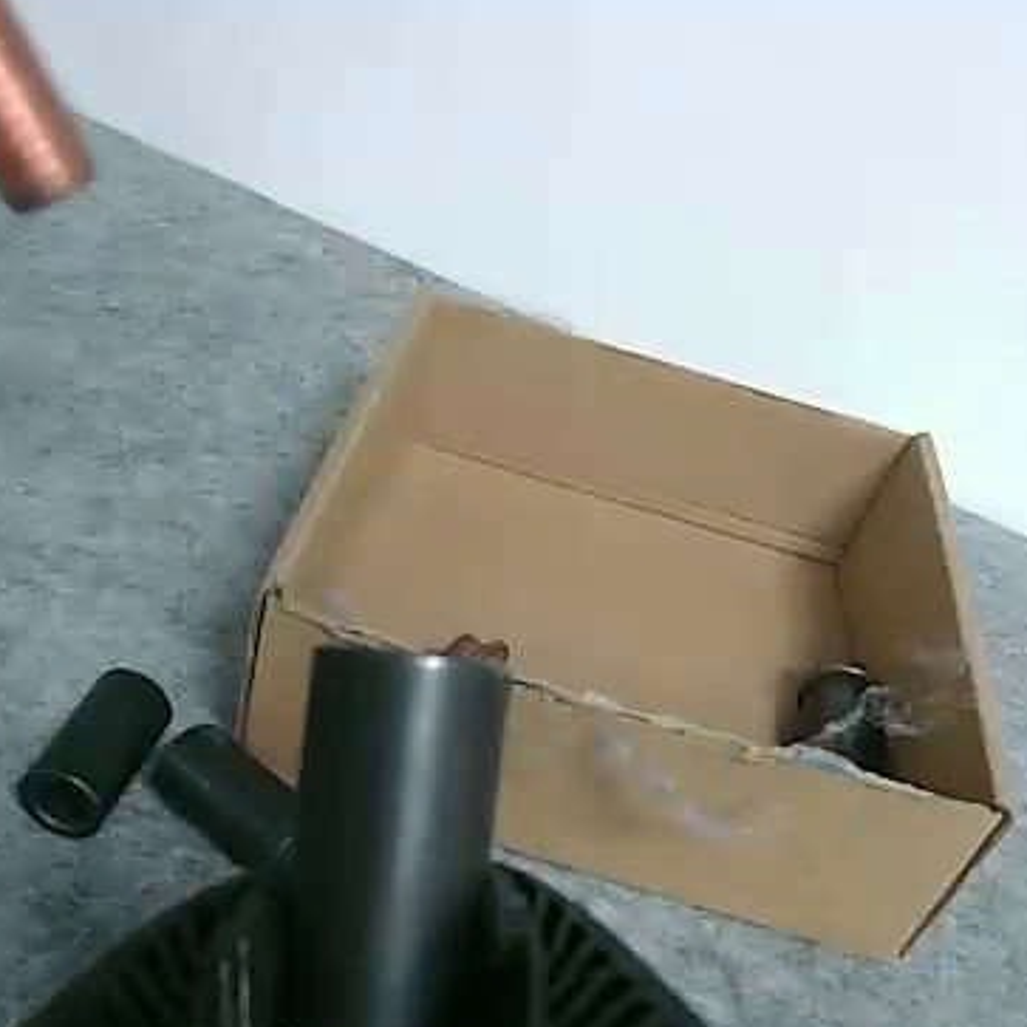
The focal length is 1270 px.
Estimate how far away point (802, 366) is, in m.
0.450
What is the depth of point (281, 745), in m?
0.270
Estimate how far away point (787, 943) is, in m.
0.275
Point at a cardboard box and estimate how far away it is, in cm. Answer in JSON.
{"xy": [674, 536], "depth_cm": 38.4}
